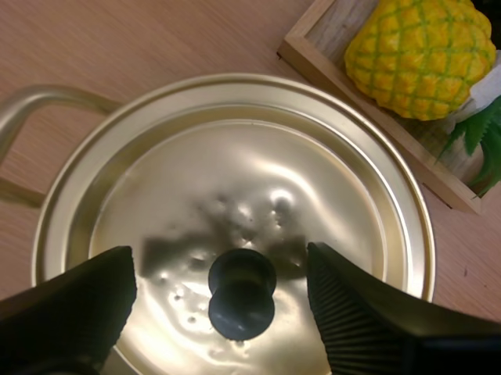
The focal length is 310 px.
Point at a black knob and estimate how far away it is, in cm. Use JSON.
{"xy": [241, 293], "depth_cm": 10.0}
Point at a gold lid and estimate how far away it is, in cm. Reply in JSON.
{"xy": [236, 173], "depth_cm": 13.0}
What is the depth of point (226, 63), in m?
0.19
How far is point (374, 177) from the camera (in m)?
0.13
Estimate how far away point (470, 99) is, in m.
0.14
